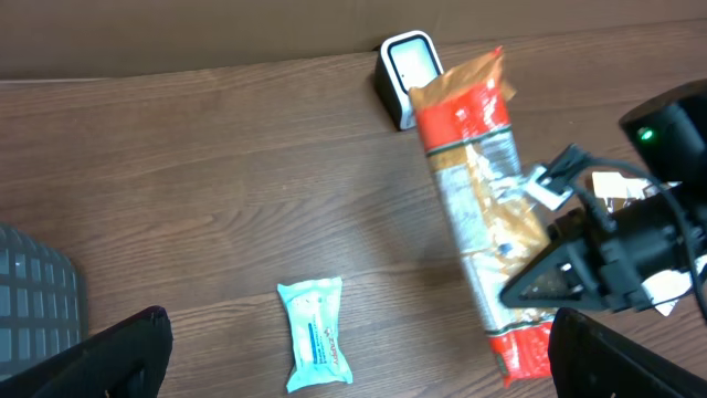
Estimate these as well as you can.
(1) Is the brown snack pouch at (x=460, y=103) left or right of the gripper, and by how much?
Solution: Roughly 9.3 centimetres to the right for the brown snack pouch at (x=460, y=103).
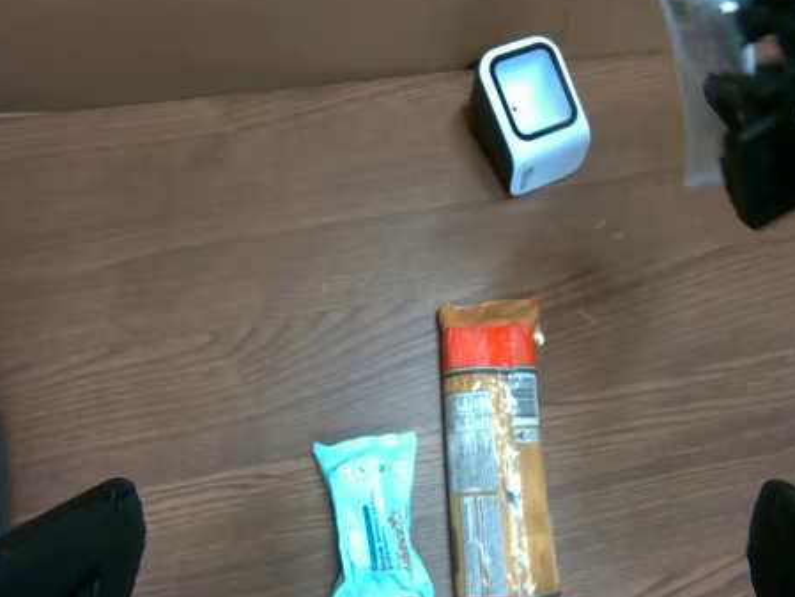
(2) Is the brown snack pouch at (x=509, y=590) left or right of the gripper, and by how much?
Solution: Roughly 5.4 centimetres to the right for the brown snack pouch at (x=509, y=590).
